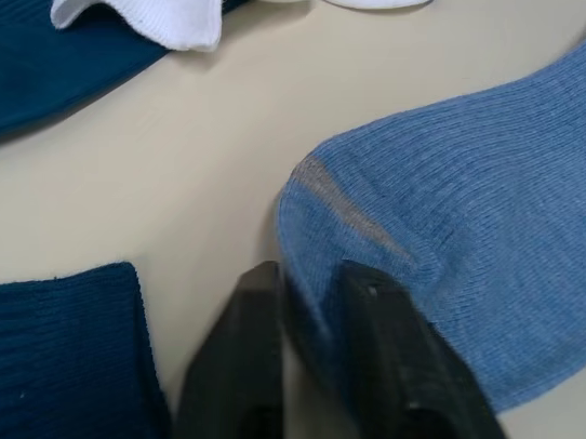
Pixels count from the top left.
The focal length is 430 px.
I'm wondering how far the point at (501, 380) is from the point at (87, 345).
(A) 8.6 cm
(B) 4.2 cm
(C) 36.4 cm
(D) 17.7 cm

(A)

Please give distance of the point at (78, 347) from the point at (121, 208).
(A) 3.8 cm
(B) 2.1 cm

(A)

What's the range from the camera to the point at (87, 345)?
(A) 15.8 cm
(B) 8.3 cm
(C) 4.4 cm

(B)

